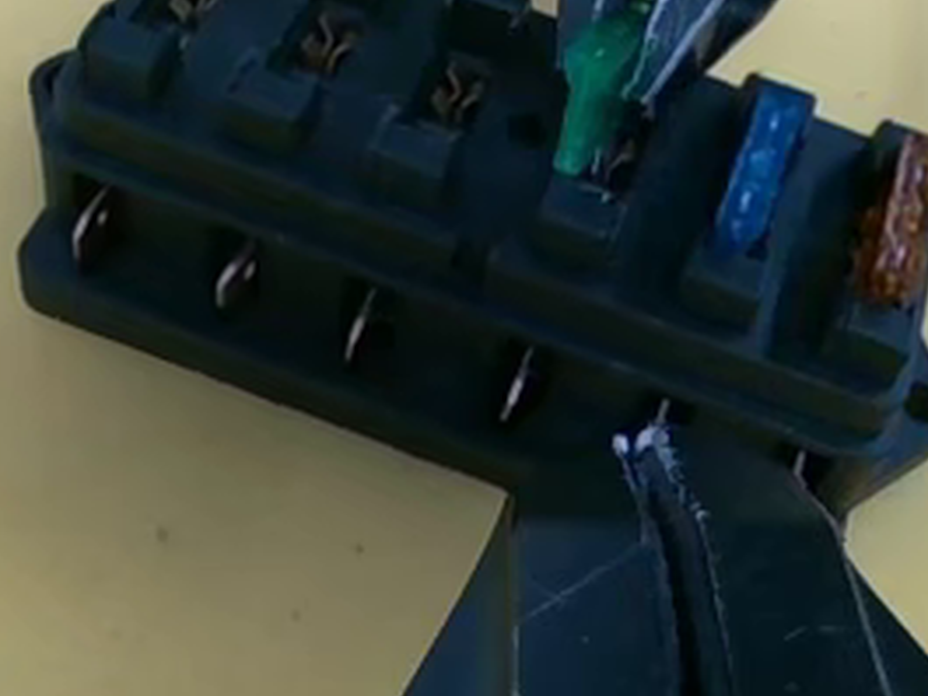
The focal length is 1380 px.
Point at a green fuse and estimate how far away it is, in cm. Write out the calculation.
Position in the image: (600, 57)
Endpoints: (573, 172), (612, 16)
Span in the image = sqrt((612 - 573)**2 + (172 - 16)**2) = 161 px
Actual span ~ 1.6 cm
Depth = focal length * actual span / span in the image = 1380 * 1.6 / 161 = 13.7 cm
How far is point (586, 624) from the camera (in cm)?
6.9
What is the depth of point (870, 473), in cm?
14.9
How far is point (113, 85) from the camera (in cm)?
13.5
